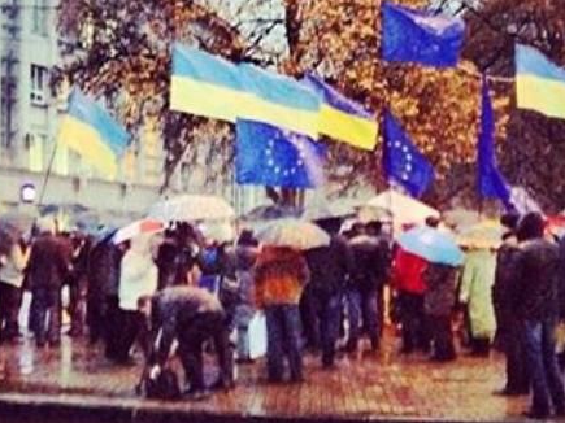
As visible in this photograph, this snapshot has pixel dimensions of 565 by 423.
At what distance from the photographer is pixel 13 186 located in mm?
45343

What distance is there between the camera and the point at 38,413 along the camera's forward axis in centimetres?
1366

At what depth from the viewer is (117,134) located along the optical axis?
60.6 ft

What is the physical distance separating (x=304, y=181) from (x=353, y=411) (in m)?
5.99

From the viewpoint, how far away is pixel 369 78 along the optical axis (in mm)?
24889

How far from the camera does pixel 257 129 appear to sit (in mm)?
18699

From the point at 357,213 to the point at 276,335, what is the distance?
6.09 metres

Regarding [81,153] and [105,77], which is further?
[105,77]

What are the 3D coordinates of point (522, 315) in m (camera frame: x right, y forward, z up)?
(2.02, 12.87, -0.88)

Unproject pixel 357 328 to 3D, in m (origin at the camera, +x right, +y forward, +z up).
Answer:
(0.95, 19.37, -1.49)

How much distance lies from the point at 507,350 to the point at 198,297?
319cm

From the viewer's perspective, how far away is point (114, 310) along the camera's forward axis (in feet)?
58.7

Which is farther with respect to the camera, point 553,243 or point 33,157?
point 33,157

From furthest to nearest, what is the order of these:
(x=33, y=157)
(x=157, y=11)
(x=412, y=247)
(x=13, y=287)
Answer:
(x=33, y=157), (x=157, y=11), (x=13, y=287), (x=412, y=247)

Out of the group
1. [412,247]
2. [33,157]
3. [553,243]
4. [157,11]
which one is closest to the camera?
[553,243]

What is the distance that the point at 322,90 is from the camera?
19.8 metres

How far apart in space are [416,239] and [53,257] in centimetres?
471

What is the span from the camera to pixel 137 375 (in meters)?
16.1

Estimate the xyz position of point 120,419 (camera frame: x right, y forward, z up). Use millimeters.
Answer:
(-1423, 13423, -1827)

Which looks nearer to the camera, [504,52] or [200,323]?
[200,323]

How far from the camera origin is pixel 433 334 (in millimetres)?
18090

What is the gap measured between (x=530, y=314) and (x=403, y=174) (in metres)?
7.81

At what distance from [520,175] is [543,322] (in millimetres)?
19639
